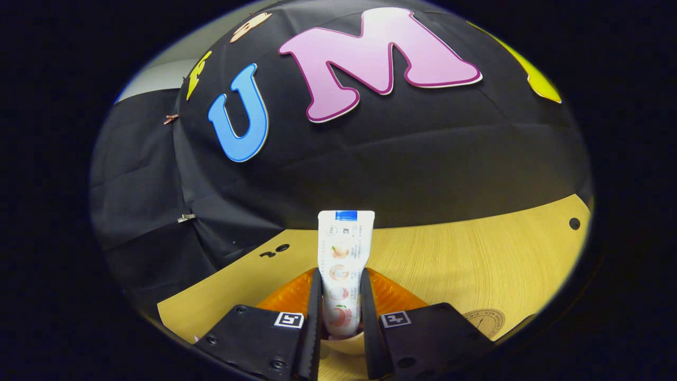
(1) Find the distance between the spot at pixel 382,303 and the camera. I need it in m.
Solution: The spot at pixel 382,303 sits about 0.080 metres away.
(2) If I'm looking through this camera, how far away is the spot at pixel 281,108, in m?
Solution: I'd say 0.344 metres.
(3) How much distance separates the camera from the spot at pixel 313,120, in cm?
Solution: Approximately 32.8 centimetres.
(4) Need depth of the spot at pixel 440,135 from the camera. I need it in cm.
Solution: The spot at pixel 440,135 sits about 24.6 centimetres away.
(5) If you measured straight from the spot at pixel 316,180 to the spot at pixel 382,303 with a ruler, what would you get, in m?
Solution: roughly 0.365 metres
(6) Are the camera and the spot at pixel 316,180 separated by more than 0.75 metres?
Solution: No
